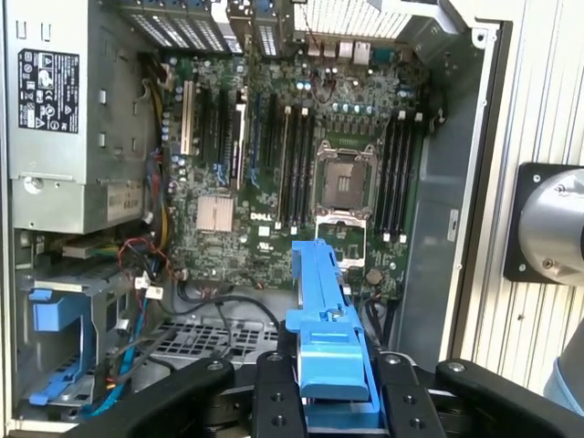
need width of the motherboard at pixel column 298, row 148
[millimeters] 309 millimeters
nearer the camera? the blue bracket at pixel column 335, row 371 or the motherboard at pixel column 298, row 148 the blue bracket
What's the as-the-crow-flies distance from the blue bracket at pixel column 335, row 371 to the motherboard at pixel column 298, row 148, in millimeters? 374 millimeters
